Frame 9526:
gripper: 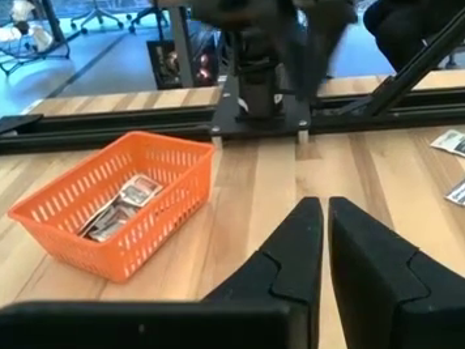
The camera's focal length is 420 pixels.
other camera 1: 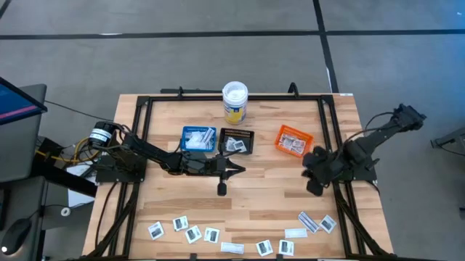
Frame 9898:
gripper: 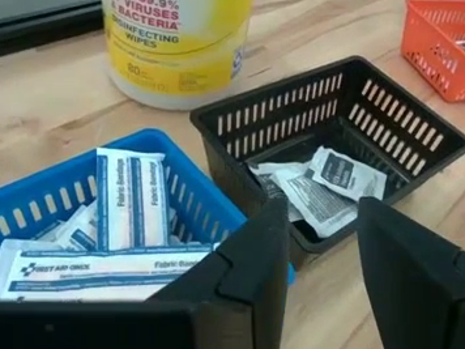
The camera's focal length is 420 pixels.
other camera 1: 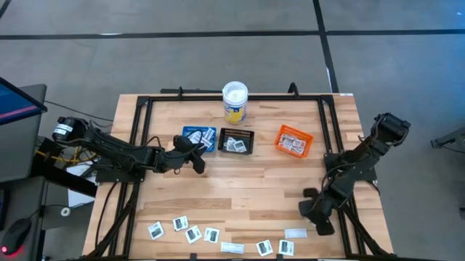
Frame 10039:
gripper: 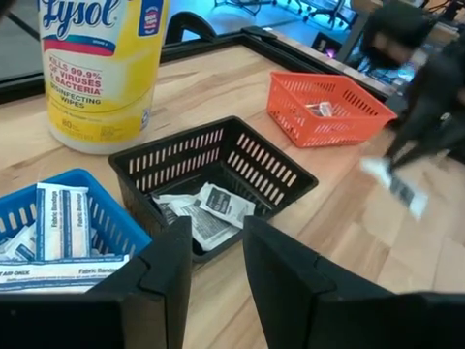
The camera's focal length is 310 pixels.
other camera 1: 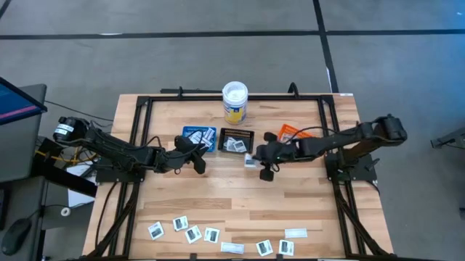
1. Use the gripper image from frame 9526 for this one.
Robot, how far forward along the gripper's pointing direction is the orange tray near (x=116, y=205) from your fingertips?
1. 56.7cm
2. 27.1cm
2
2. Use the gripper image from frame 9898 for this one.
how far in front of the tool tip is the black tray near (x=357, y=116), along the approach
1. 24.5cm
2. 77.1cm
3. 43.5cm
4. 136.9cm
1
